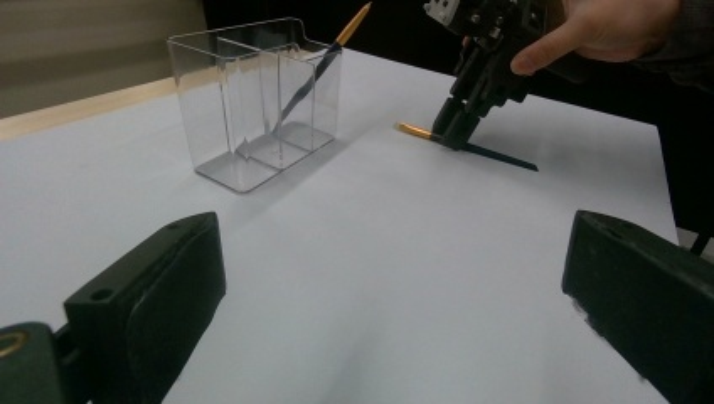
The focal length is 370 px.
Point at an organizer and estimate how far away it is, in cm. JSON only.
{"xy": [258, 90], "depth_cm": 24.2}
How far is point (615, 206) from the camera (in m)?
0.31
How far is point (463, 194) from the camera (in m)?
0.30
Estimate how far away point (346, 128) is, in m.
0.38
